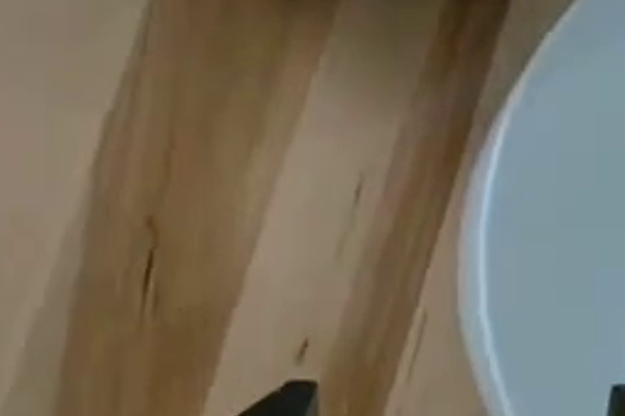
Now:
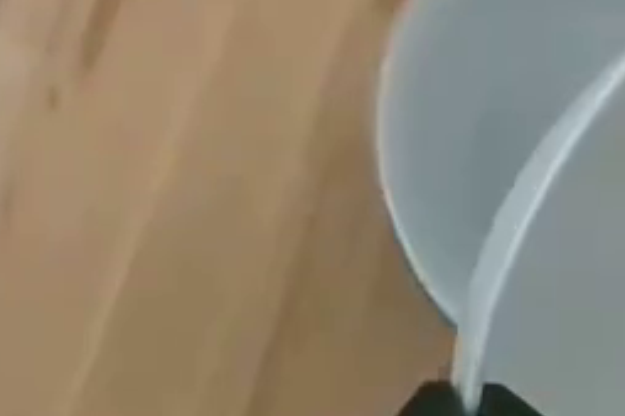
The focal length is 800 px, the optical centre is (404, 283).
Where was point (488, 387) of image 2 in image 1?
on the gripper
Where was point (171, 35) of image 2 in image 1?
out of view
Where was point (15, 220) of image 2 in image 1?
out of view
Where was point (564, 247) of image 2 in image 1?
moved
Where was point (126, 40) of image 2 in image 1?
out of view
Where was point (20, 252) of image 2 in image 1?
out of view
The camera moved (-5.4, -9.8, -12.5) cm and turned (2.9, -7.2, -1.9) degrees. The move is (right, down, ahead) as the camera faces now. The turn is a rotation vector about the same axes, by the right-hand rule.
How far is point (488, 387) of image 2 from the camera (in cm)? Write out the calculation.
In image 1: it moves with the camera, so can't triangulate
Depth by eye ≈ 10.2 cm
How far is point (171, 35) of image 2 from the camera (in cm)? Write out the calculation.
In image 1: out of view, so can't triangulate
Depth by eye ≈ 32.6 cm
